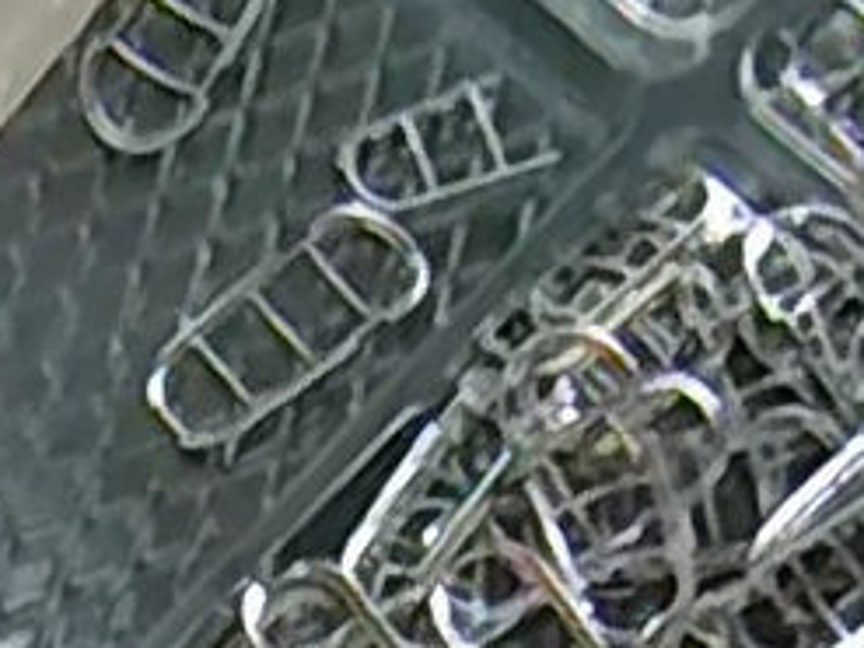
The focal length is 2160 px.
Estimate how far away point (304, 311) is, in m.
0.359
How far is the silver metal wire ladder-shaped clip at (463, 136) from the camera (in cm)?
37.1
